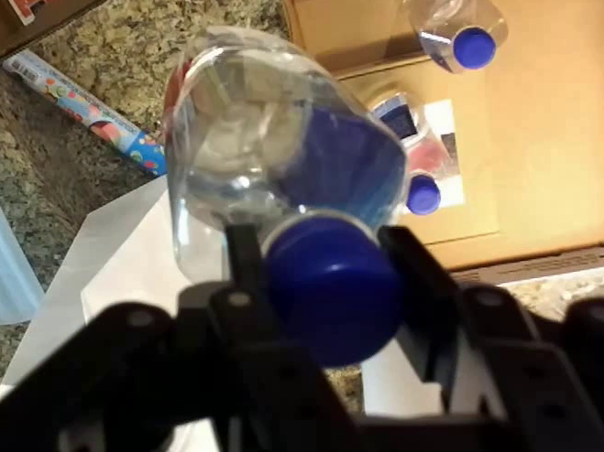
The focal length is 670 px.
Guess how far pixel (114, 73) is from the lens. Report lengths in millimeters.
751 millimetres
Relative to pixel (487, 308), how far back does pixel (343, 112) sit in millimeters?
66 millimetres
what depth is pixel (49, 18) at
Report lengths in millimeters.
484 millimetres
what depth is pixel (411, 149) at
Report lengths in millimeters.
663 millimetres
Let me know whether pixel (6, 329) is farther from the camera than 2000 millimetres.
nope
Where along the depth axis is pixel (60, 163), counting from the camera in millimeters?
778 millimetres
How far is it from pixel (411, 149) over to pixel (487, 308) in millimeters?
541 millimetres
